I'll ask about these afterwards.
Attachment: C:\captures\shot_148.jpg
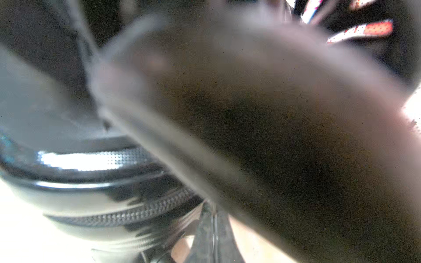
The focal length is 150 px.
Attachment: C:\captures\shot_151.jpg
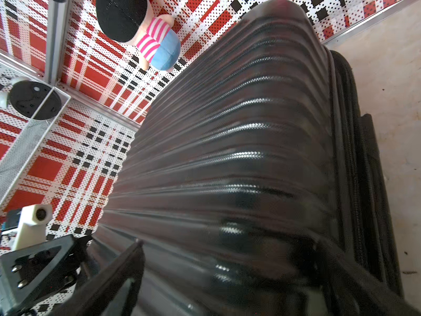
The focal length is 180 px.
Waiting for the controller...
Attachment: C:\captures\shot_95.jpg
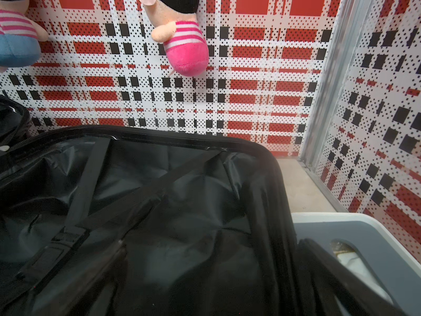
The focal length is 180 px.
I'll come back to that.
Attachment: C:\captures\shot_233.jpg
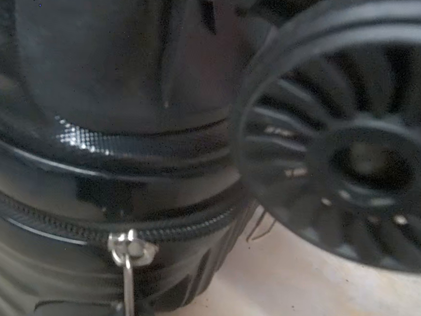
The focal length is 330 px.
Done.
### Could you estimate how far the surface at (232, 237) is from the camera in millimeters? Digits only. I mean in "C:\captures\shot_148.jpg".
68

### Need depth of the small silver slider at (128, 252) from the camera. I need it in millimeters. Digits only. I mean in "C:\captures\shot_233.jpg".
89

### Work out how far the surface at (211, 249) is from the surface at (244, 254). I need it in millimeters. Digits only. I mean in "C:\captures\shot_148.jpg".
122

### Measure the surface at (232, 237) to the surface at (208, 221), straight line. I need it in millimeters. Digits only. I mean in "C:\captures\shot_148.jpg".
14

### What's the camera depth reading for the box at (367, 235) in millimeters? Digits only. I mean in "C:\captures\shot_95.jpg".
233

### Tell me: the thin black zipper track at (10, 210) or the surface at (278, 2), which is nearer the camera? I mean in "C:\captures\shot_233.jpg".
surface at (278, 2)

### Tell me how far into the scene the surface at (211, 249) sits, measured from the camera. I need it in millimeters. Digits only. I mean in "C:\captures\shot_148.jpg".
65

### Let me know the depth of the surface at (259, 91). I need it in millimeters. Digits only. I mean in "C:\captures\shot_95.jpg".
448

